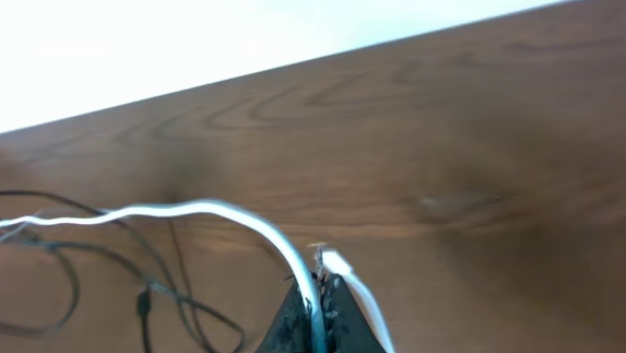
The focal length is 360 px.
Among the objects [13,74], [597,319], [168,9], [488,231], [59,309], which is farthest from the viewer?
[13,74]

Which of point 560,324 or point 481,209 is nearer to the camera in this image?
point 560,324

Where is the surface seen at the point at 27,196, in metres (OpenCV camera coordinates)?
(-0.555, 0.038, 0.680)

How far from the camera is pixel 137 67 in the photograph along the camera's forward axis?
669 millimetres

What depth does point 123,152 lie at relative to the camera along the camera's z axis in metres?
0.658

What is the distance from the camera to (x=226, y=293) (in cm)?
43.2

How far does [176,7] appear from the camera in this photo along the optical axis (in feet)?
1.843

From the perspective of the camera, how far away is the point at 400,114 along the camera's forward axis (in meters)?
0.498

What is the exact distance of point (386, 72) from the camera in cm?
55.1

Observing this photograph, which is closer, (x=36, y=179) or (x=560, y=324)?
(x=560, y=324)

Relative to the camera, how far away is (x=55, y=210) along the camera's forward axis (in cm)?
63.0

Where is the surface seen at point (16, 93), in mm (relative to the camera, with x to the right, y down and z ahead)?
(-630, -177, 745)

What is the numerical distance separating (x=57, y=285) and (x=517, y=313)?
61.4 cm

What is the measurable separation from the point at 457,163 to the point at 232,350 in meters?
0.340

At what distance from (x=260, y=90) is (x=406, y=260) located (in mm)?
395

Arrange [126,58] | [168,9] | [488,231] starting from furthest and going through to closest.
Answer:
[126,58], [168,9], [488,231]

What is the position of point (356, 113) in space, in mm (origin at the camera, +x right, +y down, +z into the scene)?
(65, -94, 526)

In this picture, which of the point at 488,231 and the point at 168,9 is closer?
the point at 488,231

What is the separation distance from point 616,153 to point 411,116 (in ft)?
0.747

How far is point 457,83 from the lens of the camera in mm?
495

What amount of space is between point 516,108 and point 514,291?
23.1 centimetres

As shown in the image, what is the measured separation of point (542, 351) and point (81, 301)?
22.28 inches

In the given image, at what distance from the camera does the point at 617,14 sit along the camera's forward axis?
0.471m
